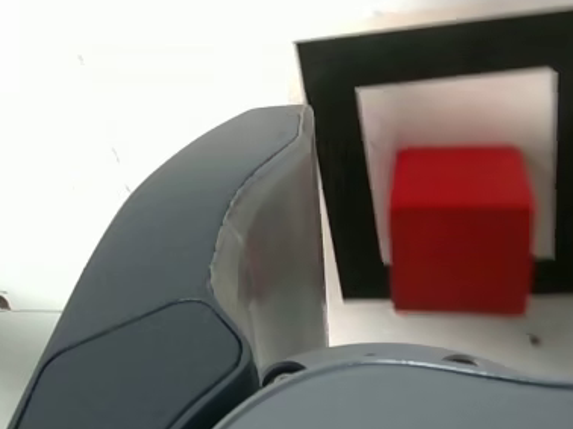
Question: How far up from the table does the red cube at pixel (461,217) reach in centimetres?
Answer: 4.1 centimeters

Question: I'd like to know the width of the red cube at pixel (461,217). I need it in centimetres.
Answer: 3.9 centimeters

